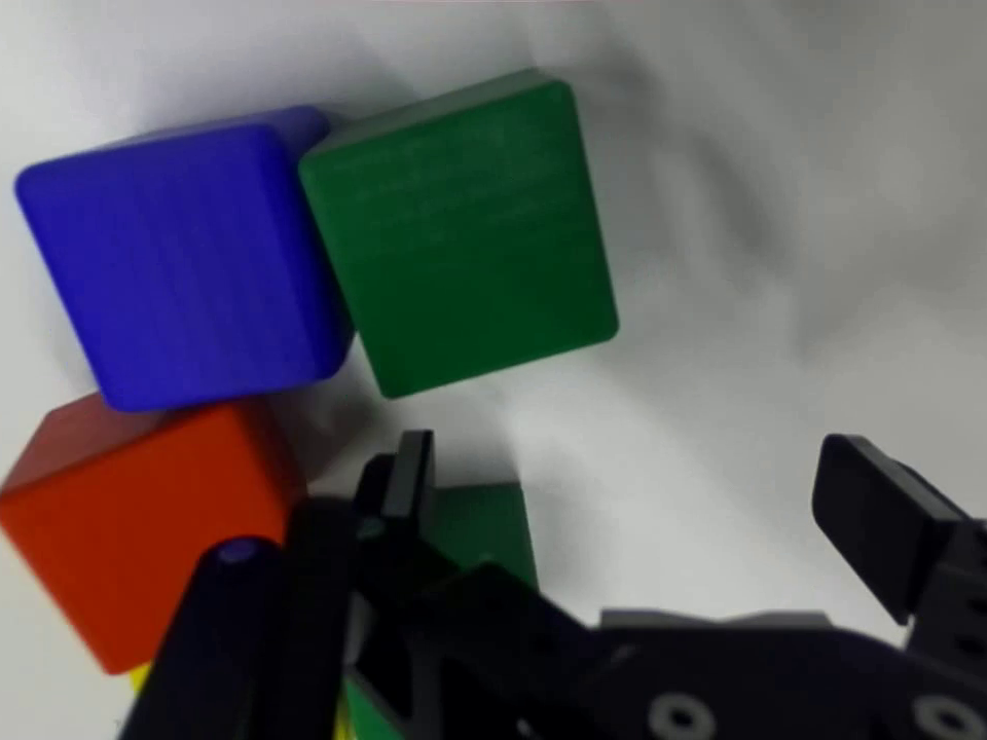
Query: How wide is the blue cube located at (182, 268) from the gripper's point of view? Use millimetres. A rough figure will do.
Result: Something like 50 millimeters.
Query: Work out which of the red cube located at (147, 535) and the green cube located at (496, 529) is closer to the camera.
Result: The red cube.
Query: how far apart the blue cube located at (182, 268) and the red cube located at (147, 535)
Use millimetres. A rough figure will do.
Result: It's about 64 millimeters.
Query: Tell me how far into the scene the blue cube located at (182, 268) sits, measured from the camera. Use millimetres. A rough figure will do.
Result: Around 131 millimeters.
